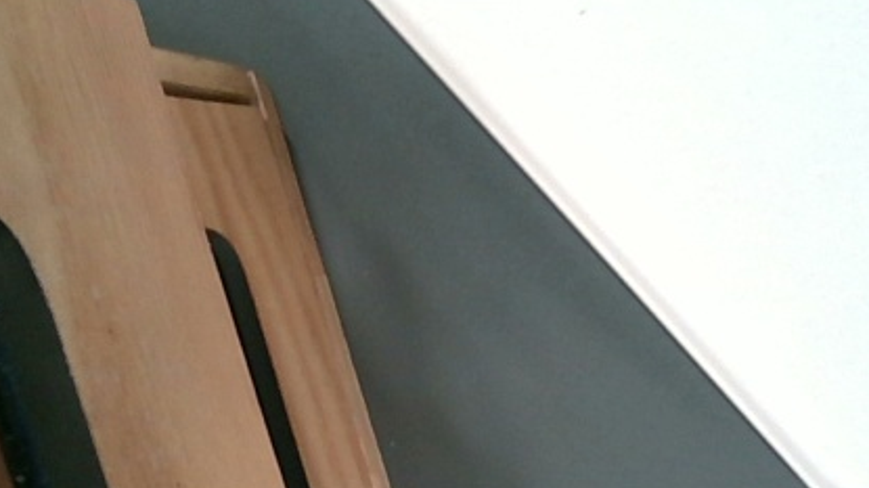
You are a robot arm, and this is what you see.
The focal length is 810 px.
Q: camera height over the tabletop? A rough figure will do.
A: The camera is at 365 mm.
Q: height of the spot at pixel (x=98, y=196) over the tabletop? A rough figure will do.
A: It's 199 mm up.
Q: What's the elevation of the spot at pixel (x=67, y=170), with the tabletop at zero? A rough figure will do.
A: It's 206 mm up.
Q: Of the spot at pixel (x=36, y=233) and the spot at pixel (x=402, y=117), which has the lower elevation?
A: The spot at pixel (x=402, y=117) is lower.
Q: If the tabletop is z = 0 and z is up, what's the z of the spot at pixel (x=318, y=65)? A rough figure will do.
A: Its height is 0 mm.
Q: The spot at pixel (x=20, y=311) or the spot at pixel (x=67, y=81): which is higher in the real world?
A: The spot at pixel (x=20, y=311) is higher.
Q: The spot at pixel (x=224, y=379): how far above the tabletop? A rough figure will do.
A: It's 178 mm up.
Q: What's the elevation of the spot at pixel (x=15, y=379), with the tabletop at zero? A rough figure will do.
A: It's 281 mm up.
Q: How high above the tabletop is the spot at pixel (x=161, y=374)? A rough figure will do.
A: It's 201 mm up.
